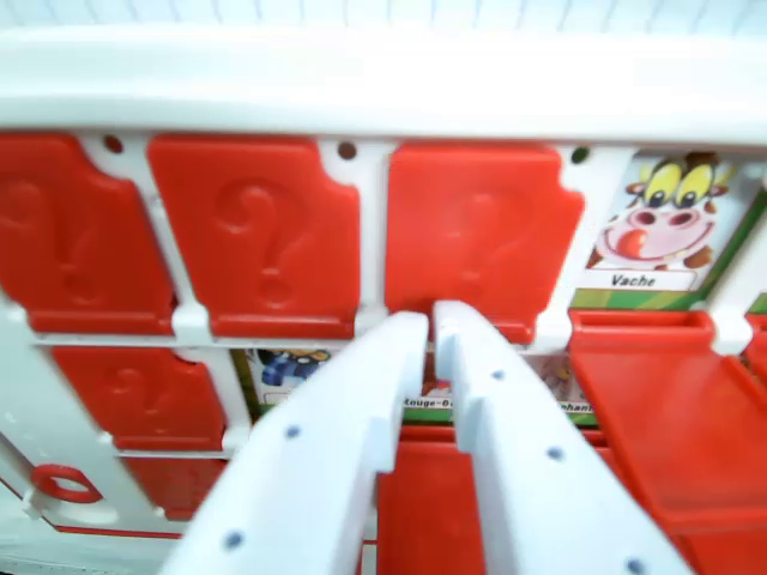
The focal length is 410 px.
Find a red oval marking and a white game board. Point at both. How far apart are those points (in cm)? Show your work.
Red oval marking: pixel (66, 483), depth ≈ 11.5 cm
White game board: pixel (360, 84), depth ≈ 4.8 cm
Difference across the image ≈ 11.8 cm
Depth difference = 11.5 - 4.8 = 6.7 cm
Total distance = sqrt(difference across the image^2 + depth difference^2) = sqrt(11.8^2 + 6.7^2) = 13.6 cm
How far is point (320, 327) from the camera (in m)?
0.07
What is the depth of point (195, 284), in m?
0.07
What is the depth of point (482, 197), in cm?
5.7
